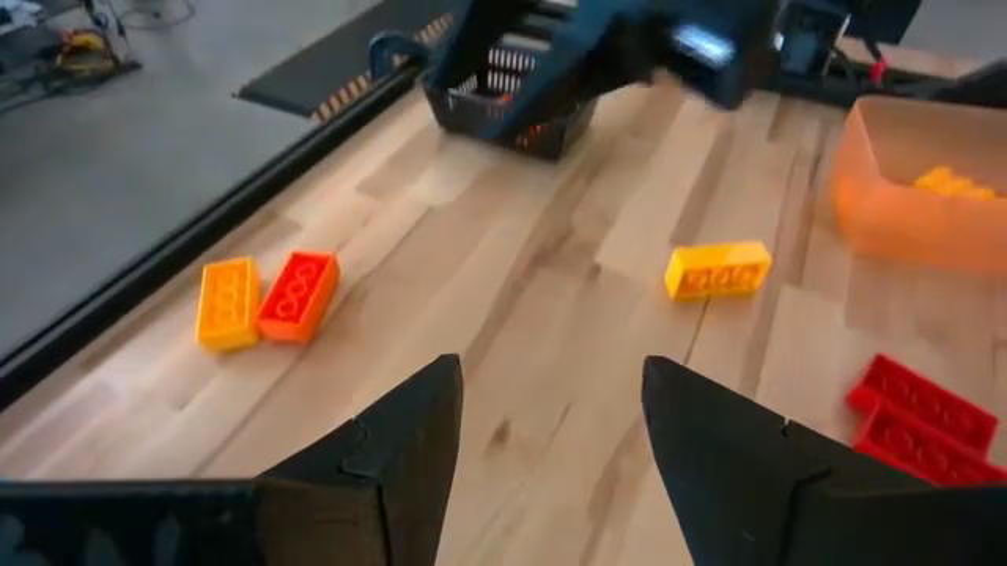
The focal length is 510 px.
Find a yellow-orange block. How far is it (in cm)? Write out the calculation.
Location: (721, 268)
Opposite edges: (666, 274), (770, 265)
Size in pixels = √((770 - 666)² + (274 - 265)²) = 104 px
True size ≈ 6.9 cm
Depth = focal length · true size / size in pixels = 510 · 6.9 / 104 = 33.8 cm
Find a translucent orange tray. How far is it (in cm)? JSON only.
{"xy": [907, 135], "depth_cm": 42.3}
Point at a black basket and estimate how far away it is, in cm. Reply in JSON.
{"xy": [469, 104], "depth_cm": 45.8}
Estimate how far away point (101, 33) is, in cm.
239.9
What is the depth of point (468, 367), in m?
0.327
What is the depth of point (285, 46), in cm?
247.0
